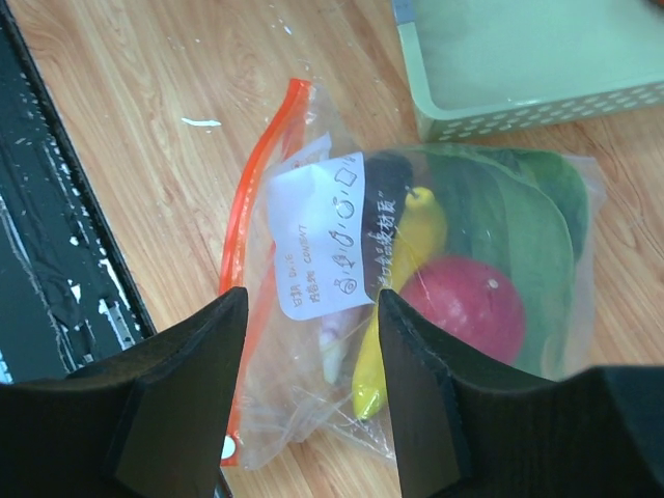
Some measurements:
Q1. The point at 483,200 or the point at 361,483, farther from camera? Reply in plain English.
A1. The point at 361,483 is the farther one.

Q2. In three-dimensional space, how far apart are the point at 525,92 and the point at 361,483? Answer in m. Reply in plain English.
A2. Somewhere around 0.330 m.

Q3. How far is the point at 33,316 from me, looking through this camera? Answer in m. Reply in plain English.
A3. It's 0.336 m away.

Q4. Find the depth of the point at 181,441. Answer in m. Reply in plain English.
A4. Approximately 0.084 m.

